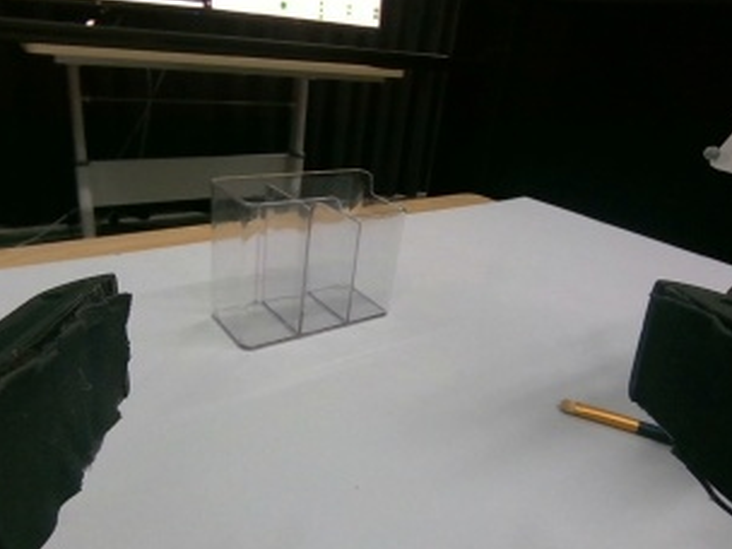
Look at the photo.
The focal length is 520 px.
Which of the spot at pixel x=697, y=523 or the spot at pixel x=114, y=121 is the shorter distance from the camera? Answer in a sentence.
That would be the spot at pixel x=697, y=523.

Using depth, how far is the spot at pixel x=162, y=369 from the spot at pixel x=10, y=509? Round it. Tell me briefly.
Estimated: 27 cm.

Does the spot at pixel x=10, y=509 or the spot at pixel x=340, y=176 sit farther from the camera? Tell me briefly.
The spot at pixel x=340, y=176.

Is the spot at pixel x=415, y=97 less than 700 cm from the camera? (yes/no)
yes

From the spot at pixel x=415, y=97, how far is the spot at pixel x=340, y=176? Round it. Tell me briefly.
Straight line: 244 cm.

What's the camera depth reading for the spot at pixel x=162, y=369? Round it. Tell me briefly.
Around 31 cm.

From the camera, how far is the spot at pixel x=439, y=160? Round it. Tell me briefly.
170 cm.

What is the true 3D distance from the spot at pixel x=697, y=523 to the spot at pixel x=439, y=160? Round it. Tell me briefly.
About 152 cm apart.

